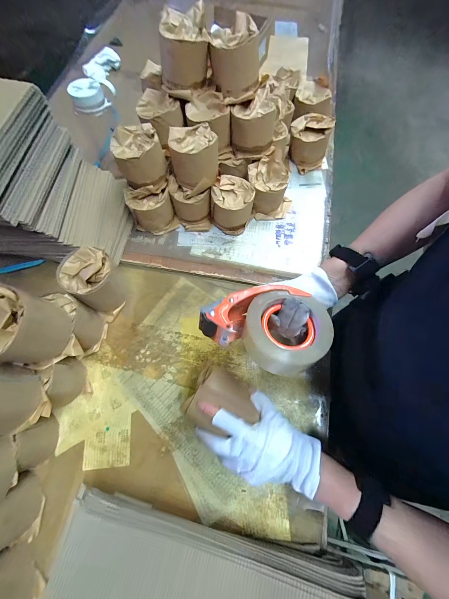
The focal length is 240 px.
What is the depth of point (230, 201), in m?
0.51
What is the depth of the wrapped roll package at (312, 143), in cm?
63.4
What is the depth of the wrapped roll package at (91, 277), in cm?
48.0
